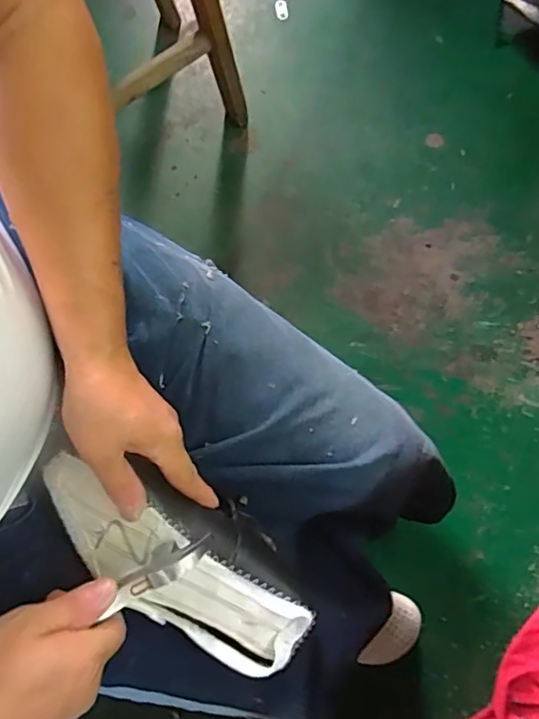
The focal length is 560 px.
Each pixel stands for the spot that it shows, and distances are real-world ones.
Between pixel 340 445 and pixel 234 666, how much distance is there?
0.606 feet

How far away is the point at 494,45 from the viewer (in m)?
1.25

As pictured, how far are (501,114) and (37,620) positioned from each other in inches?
49.67

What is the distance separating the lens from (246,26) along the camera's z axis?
119.6 centimetres

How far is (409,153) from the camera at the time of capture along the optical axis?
116.5 centimetres

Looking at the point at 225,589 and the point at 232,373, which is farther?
the point at 232,373

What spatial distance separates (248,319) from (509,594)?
0.77 m

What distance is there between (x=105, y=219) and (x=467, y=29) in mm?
1204

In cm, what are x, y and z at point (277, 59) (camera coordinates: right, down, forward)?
(0.2, -62.7, 121.0)

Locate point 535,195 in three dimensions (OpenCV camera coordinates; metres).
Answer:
(0.497, -0.309, 1.153)

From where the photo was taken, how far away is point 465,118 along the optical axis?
3.962 ft

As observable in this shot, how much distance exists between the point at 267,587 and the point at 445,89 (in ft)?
3.82

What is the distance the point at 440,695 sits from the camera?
91.1 centimetres

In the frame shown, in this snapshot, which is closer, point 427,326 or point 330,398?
point 330,398

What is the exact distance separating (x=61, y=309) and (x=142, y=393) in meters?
0.08

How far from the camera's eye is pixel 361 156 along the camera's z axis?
1.16 metres

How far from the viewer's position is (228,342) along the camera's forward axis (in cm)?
43.9

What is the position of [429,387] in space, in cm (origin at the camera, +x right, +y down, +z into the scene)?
(27.5, 5.6, 103.9)

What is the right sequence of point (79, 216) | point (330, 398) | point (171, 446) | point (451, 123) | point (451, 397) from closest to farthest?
point (79, 216) → point (171, 446) → point (330, 398) → point (451, 397) → point (451, 123)

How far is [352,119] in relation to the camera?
1199mm

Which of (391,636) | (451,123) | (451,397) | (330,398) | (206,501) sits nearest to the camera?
(206,501)

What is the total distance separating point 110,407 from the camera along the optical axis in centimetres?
35.4

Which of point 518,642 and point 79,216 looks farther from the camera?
point 518,642
